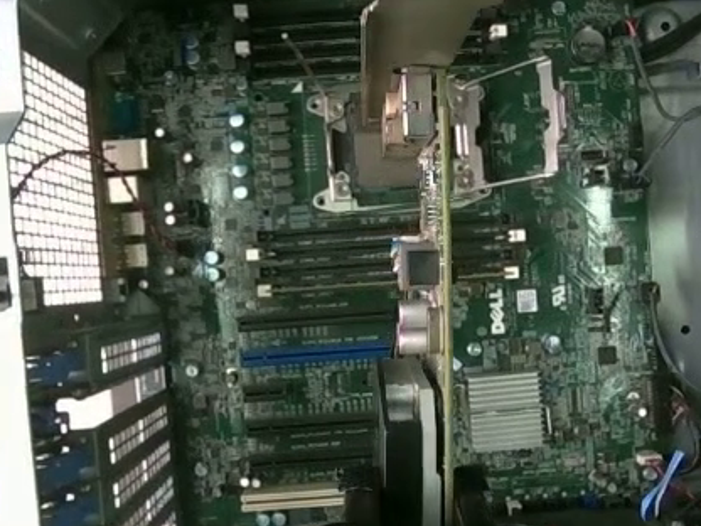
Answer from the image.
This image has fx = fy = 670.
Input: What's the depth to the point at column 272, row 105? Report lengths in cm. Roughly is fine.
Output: 39 cm
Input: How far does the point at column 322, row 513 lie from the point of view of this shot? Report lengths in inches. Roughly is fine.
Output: 15 in
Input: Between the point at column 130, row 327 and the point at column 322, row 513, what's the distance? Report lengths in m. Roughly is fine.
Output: 0.16 m
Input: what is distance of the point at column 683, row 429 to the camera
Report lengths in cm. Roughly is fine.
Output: 38 cm
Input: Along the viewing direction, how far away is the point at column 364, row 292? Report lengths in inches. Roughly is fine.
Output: 15 in
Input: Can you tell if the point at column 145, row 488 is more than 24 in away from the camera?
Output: No
